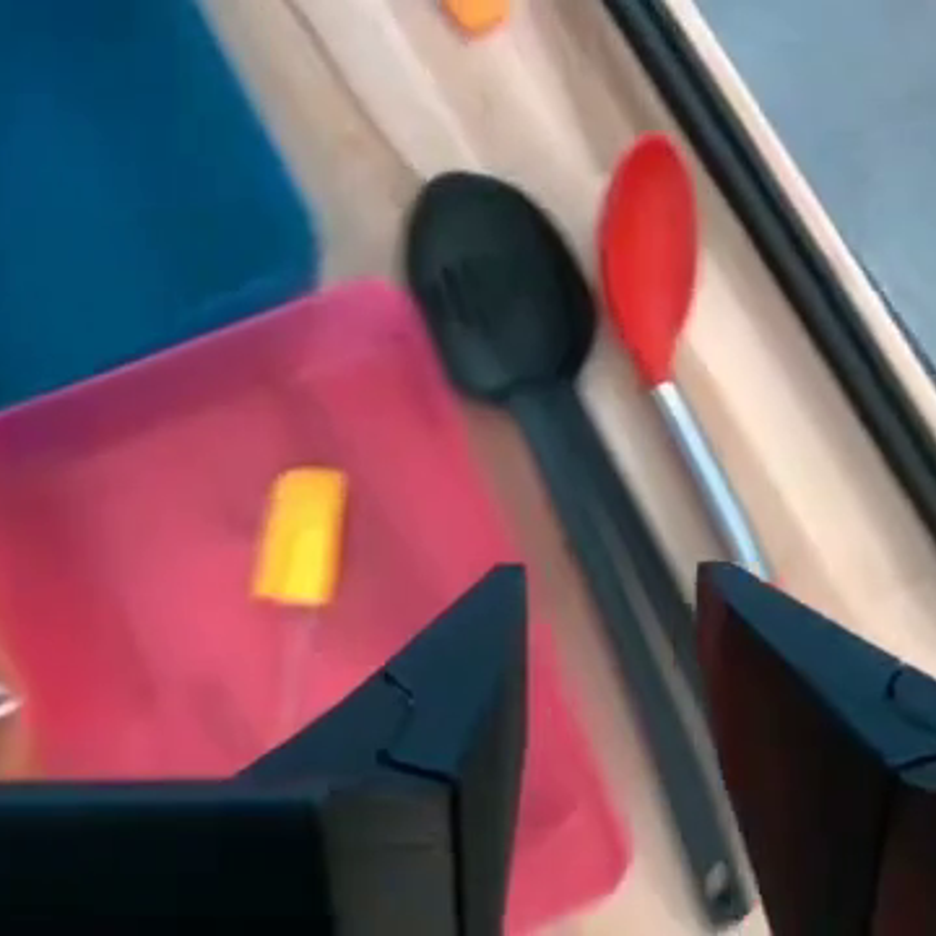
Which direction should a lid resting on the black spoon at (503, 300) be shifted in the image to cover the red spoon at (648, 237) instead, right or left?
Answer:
right
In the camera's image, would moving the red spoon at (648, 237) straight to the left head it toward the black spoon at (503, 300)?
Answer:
yes
